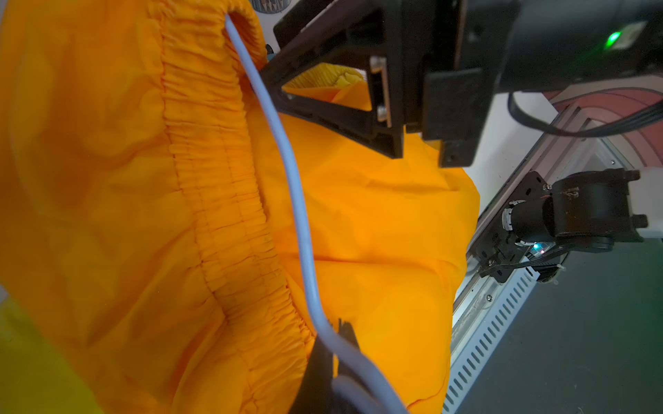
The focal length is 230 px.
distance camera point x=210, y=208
About 13 centimeters from the camera.
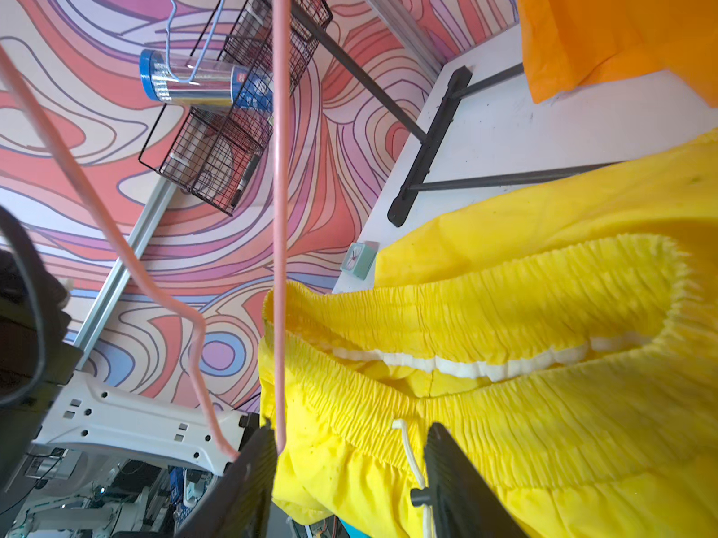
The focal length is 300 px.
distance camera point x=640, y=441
About 11 centimeters from the camera.
